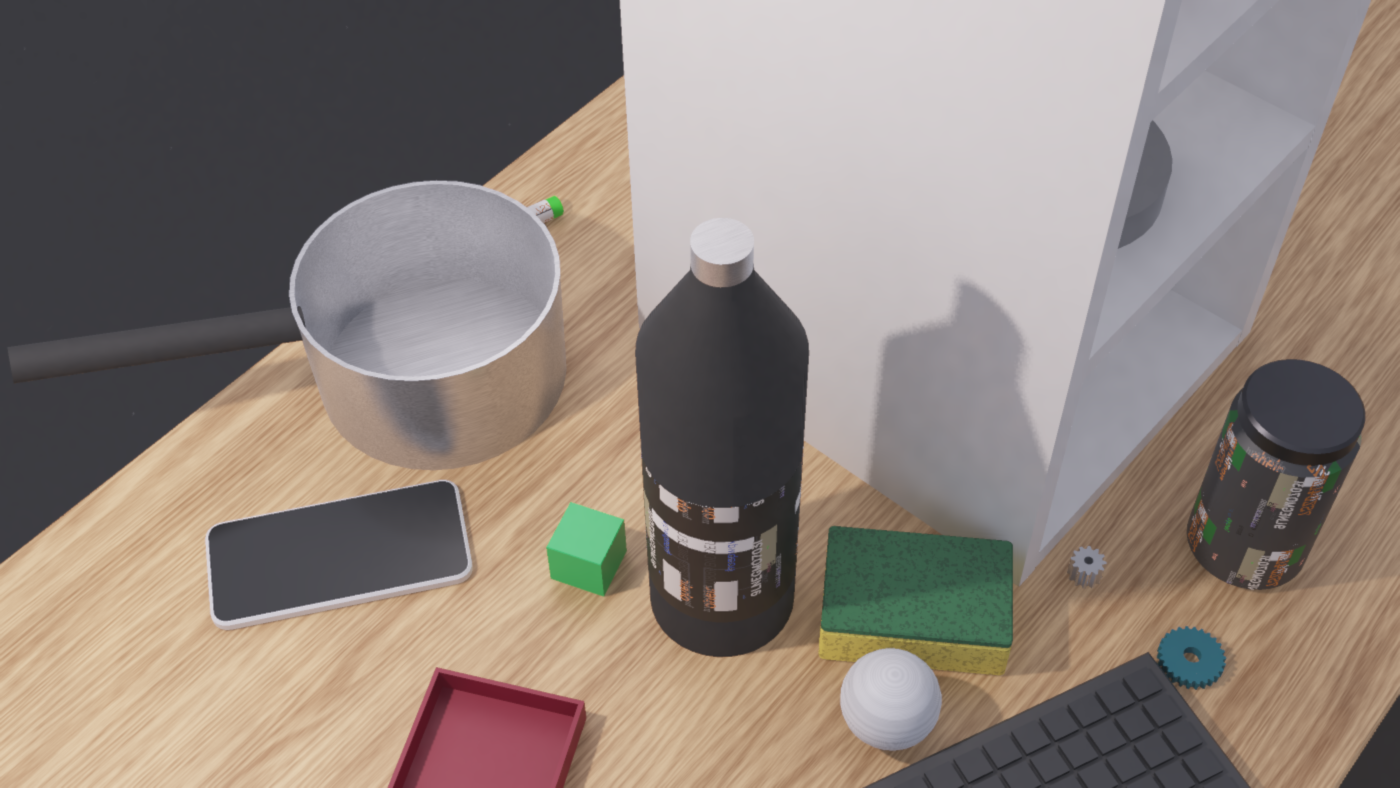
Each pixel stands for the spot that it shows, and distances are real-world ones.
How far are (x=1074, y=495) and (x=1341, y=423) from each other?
179 mm

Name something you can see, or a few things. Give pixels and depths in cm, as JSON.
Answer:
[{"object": "ball", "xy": [890, 699], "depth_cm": 95.3}, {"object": "phone", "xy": [336, 554], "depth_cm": 106.9}]

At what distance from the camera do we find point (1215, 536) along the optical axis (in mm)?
1033

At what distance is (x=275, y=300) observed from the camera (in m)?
2.185

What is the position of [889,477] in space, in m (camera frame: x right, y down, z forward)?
(0.118, 0.052, 1.085)

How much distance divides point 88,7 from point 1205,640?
2.061 metres

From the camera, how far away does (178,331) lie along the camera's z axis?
1052 mm

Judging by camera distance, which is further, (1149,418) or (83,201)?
(83,201)

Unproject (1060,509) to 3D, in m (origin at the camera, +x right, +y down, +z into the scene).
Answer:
(0.223, 0.071, 1.074)

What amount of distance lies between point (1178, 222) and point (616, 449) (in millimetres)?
381

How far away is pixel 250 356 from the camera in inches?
83.78

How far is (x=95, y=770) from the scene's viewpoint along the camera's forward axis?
989 mm

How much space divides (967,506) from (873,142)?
25.7 centimetres

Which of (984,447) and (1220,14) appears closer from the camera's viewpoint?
(1220,14)

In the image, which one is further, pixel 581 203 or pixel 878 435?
pixel 581 203

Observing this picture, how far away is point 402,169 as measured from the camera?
91.71 inches

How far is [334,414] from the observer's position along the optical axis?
1118 millimetres

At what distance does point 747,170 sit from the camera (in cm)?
98.8
